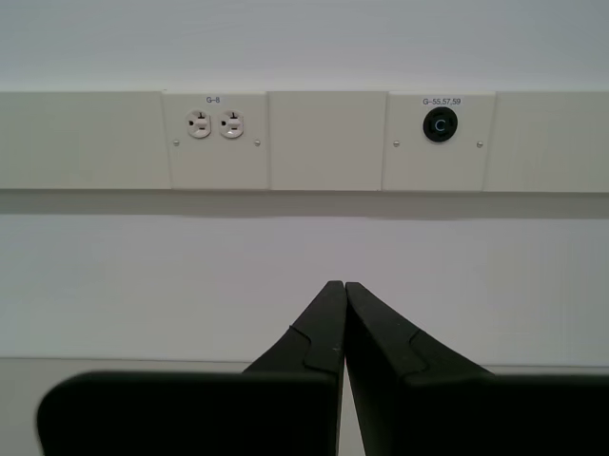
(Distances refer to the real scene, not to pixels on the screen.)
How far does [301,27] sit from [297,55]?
3.1 cm

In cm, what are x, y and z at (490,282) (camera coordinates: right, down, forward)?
(27.0, 7.9, 55.6)

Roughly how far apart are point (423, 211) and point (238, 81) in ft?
0.972

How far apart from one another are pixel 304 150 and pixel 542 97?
0.281 meters

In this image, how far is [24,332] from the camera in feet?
1.850

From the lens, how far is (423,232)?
20.76 inches

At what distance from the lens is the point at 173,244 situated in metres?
0.521

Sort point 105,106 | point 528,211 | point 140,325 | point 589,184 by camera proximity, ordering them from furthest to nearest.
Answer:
point 140,325
point 528,211
point 589,184
point 105,106

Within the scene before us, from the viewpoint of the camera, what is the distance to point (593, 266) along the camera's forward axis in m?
0.550

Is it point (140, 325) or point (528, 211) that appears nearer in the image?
point (528, 211)

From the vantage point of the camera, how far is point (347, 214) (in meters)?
0.516

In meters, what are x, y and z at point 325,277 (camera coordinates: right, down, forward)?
(0.023, 0.070, 0.547)

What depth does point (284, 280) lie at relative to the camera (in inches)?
21.48

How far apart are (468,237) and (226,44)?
407mm

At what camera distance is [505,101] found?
426mm

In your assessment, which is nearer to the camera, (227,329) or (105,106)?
(105,106)

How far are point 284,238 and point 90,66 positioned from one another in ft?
1.033

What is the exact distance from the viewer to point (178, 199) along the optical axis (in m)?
0.499

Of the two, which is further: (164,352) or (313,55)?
(164,352)

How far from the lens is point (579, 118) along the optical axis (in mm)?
435

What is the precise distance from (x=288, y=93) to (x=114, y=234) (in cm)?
30.8

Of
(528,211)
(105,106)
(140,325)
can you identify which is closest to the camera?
(105,106)

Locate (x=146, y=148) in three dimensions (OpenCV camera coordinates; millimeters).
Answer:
(-194, -96, 438)
